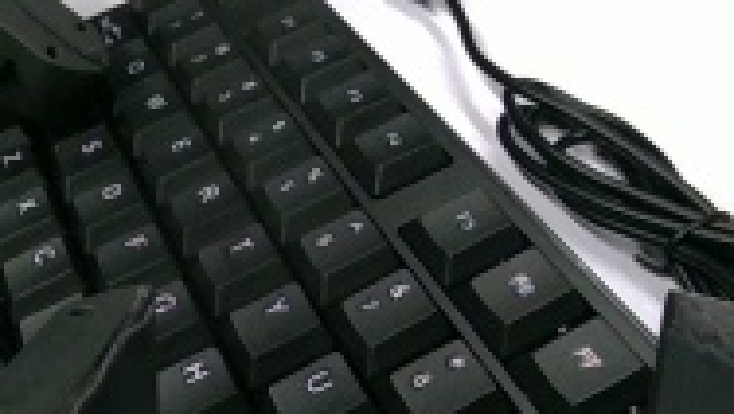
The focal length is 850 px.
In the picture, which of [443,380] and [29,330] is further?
[29,330]

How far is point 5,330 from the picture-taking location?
173 millimetres

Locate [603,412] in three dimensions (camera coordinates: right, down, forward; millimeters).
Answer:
(38, 33, 136)

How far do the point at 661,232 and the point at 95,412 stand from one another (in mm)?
130

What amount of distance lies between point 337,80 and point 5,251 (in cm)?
8.6

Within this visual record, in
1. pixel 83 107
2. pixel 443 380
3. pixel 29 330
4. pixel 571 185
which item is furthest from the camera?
pixel 83 107

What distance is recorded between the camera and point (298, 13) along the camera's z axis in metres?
0.227

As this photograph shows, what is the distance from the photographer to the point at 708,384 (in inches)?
3.37

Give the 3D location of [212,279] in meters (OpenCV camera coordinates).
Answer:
(-0.031, 0.014, 0.166)

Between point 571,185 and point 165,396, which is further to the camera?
point 571,185

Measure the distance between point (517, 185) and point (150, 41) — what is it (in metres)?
0.107

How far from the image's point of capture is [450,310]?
0.513 feet

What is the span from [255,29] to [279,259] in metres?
0.081

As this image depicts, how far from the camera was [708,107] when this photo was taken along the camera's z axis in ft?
0.695

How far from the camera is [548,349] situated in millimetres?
143

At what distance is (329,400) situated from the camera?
14.3cm

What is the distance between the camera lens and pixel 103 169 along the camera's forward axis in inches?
7.74

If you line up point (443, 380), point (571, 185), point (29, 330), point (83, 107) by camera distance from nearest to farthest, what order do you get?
1. point (443, 380)
2. point (29, 330)
3. point (571, 185)
4. point (83, 107)

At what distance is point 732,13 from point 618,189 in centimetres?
8.6

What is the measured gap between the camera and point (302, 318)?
0.156 meters

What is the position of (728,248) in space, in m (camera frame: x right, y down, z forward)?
(0.069, 0.008, 0.167)

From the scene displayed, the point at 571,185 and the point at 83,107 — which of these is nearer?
the point at 571,185
